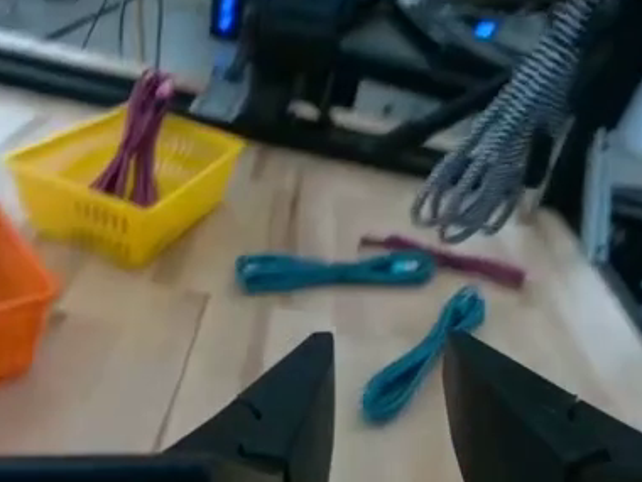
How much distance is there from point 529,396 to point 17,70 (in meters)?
0.69

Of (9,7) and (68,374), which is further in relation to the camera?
(9,7)

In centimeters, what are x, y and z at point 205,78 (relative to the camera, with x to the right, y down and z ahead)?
(-15.1, -21.2, 72.8)

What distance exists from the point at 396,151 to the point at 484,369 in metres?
0.59

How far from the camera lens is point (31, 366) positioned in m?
0.30

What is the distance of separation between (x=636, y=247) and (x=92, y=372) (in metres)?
0.66

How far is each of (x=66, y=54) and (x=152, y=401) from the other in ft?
1.96

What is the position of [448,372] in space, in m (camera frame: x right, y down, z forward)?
(0.024, 0.025, 0.101)

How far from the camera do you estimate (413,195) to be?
2.023ft

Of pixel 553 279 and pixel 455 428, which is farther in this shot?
pixel 553 279

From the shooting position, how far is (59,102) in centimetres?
61.5

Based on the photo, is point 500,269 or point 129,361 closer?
point 129,361

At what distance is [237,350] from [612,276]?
404 millimetres

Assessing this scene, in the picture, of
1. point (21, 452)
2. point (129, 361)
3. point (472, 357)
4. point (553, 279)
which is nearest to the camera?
point (472, 357)

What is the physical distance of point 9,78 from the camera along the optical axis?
0.61 m

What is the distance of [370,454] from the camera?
0.30 m

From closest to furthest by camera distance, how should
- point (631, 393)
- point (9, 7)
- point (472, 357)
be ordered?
point (472, 357)
point (631, 393)
point (9, 7)

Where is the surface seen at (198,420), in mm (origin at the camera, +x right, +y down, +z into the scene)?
(-66, 97, 296)

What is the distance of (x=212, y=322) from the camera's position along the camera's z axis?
1.196 ft

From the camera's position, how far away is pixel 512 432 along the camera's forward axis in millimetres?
71

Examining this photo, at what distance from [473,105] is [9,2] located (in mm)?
3740

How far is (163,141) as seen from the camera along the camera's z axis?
497 millimetres

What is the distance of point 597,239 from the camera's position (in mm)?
575
